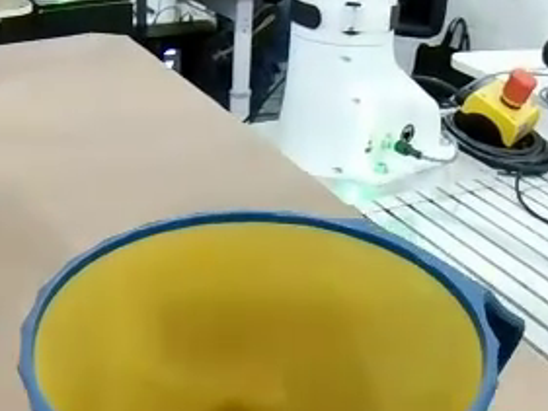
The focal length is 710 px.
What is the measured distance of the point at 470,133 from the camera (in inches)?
35.05

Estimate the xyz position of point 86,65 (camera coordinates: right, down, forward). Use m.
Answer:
(-0.184, -0.140, 0.672)

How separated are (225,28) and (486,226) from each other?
1833 mm

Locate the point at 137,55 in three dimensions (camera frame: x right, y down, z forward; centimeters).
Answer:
(-13.8, -15.3, 69.7)

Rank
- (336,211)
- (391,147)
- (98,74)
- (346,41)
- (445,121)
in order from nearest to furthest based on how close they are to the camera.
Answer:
1. (336,211)
2. (98,74)
3. (346,41)
4. (391,147)
5. (445,121)

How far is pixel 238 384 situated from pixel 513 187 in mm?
713

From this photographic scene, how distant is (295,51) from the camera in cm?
72.8

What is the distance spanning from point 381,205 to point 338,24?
0.191 metres

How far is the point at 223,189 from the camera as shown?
0.428m

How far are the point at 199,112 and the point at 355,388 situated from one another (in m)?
0.438

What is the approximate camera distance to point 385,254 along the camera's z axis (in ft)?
0.425

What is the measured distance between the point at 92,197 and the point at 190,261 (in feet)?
0.955

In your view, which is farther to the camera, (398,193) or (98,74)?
(398,193)

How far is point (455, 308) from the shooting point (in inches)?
4.65

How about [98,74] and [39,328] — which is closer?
[39,328]

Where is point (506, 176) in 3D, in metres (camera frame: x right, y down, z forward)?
(0.280, -0.037, 0.823)

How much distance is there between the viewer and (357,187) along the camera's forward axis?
0.724 m

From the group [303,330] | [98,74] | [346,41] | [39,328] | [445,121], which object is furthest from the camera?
[445,121]

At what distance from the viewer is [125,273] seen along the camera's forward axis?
0.129 meters

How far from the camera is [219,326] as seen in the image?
14.2cm

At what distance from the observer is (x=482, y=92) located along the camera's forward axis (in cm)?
87.7

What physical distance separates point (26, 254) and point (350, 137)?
0.441m

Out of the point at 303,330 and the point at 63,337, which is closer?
the point at 63,337
